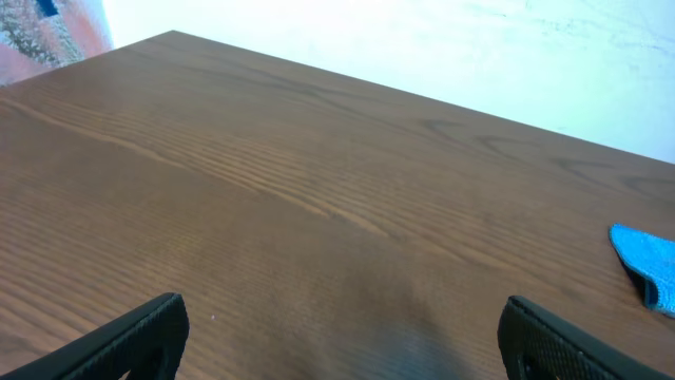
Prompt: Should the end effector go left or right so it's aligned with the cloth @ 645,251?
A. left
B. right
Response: B

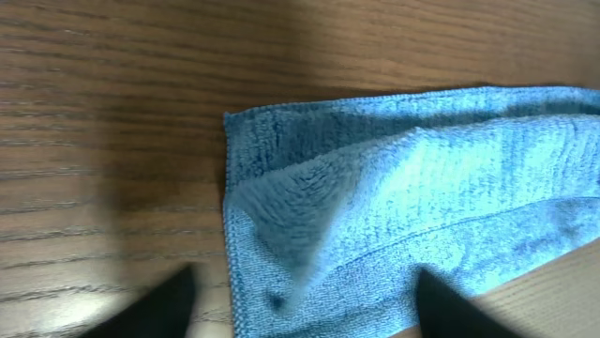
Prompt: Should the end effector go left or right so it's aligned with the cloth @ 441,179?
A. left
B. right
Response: B

